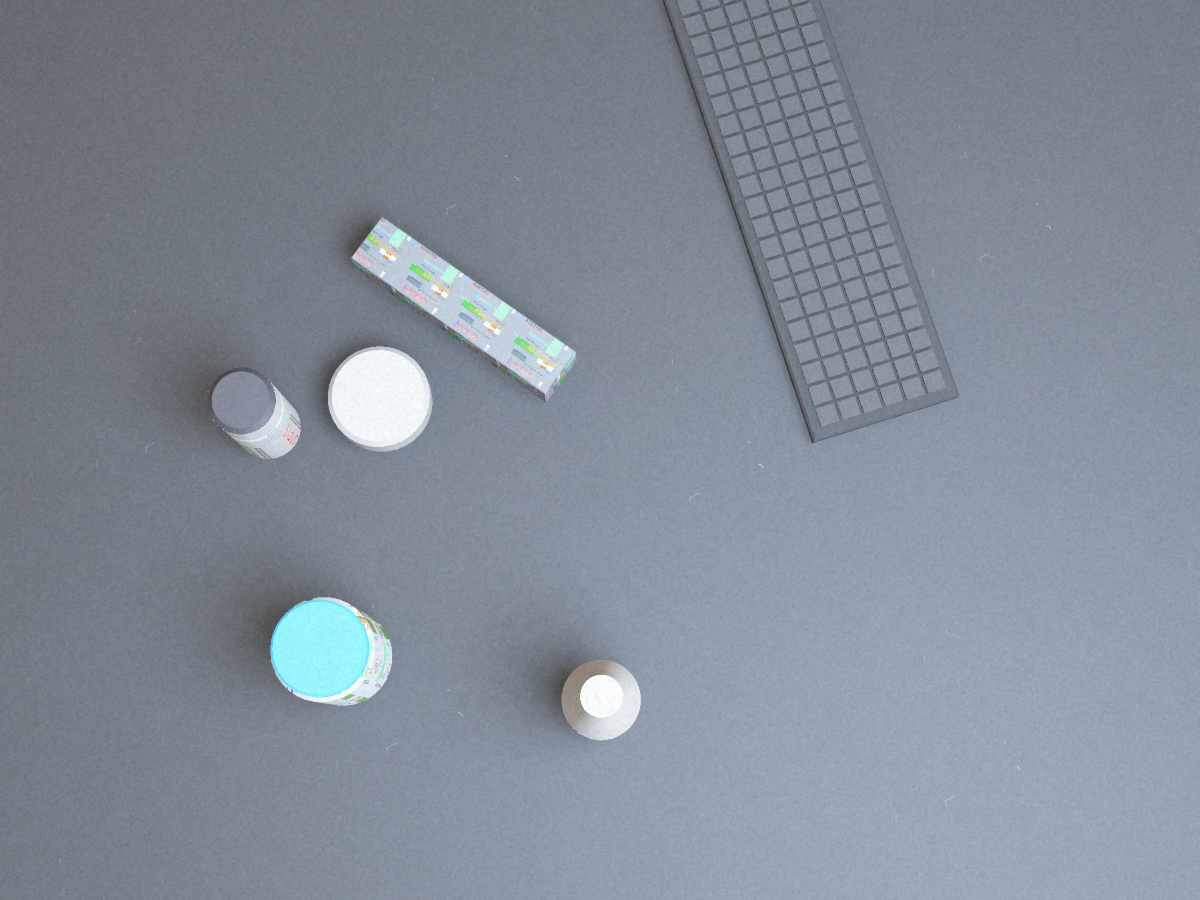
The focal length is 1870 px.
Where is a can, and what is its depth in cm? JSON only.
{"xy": [380, 399], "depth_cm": 155.4}
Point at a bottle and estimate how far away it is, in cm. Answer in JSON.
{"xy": [601, 699], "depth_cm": 132.1}
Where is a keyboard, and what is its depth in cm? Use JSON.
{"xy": [812, 211], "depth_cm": 159.9}
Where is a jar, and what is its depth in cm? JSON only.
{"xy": [330, 652], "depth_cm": 140.4}
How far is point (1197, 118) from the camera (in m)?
1.631
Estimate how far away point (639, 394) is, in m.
1.591
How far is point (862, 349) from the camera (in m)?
1.583
